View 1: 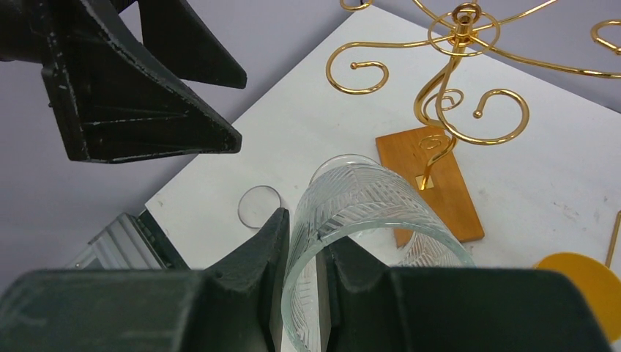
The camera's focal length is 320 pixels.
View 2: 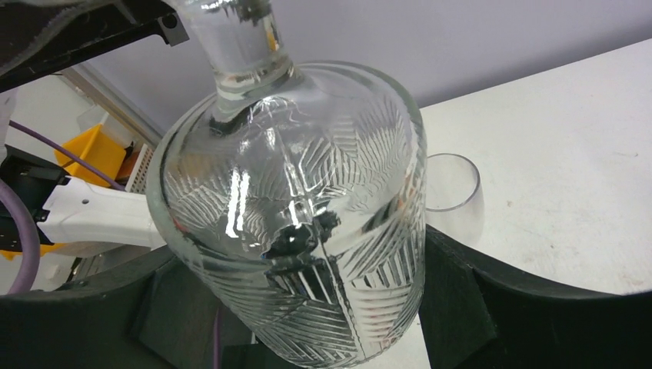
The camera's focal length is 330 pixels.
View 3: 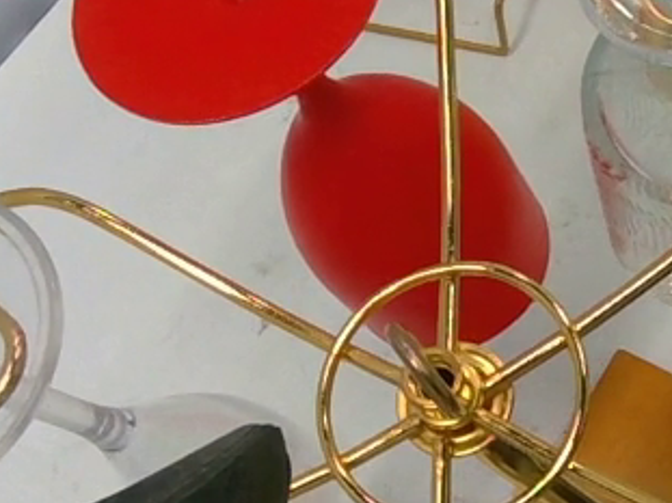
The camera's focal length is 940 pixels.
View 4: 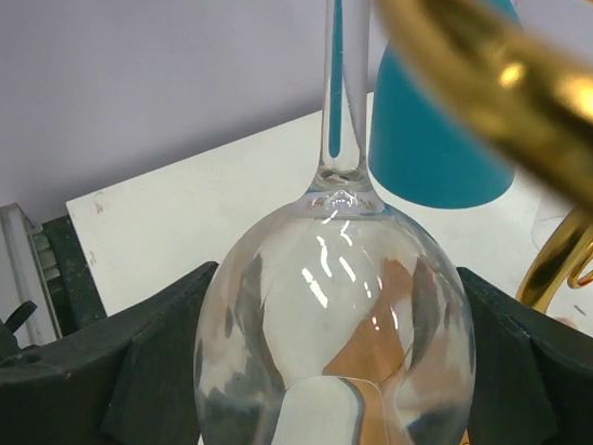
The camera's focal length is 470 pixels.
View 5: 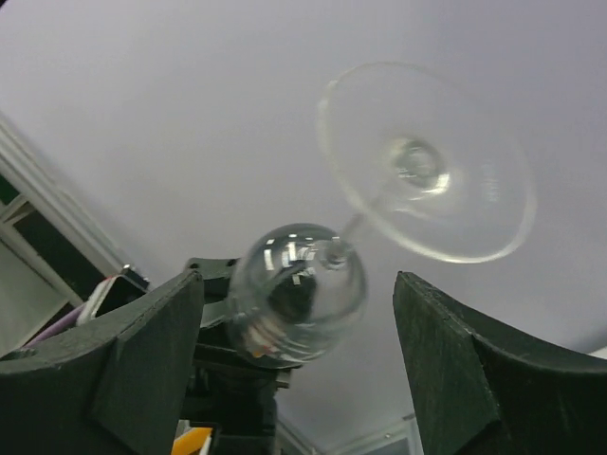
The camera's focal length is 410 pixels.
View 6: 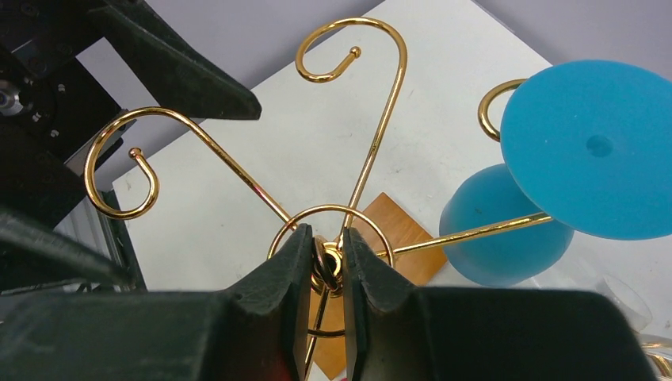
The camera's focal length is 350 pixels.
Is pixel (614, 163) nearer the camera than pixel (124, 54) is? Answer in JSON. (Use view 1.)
{"estimate": false}

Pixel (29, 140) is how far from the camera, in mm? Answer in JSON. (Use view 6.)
{"estimate_mm": 154}

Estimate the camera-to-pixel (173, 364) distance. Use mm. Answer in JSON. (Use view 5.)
{"estimate_mm": 114}

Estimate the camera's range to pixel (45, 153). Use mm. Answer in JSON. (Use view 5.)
{"estimate_mm": 624}

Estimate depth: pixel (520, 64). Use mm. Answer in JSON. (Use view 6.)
{"estimate_mm": 519}

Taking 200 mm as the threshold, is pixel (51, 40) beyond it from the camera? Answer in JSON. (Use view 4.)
{"estimate": true}

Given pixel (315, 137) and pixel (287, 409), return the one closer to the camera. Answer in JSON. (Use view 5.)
{"estimate": "pixel (315, 137)"}

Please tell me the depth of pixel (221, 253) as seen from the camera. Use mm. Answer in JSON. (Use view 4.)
{"estimate_mm": 461}

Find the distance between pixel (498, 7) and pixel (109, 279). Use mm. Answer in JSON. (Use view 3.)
{"estimate_mm": 293}

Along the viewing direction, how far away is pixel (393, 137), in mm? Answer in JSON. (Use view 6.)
{"estimate_mm": 524}

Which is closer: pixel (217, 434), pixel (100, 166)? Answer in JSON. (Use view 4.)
{"estimate": "pixel (217, 434)"}

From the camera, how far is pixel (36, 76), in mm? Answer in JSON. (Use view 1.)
{"estimate_mm": 437}

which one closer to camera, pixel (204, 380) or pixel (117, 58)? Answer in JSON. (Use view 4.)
{"estimate": "pixel (204, 380)"}

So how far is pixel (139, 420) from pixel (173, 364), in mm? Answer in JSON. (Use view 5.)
{"estimate_mm": 23}

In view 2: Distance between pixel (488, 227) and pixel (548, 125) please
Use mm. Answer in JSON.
{"estimate_mm": 183}

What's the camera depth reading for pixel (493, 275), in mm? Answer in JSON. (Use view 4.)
{"estimate_mm": 419}

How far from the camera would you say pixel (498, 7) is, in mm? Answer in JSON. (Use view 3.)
{"estimate_mm": 587}

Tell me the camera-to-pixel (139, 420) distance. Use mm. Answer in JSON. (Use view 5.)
{"estimate_mm": 92}

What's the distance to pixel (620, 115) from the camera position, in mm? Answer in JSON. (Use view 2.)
{"estimate_mm": 435}

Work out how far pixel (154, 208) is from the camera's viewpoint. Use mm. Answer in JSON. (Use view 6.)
{"estimate_mm": 573}

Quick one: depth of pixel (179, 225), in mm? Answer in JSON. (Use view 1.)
{"estimate_mm": 627}

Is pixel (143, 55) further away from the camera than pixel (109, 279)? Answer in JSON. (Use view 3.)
{"estimate": false}

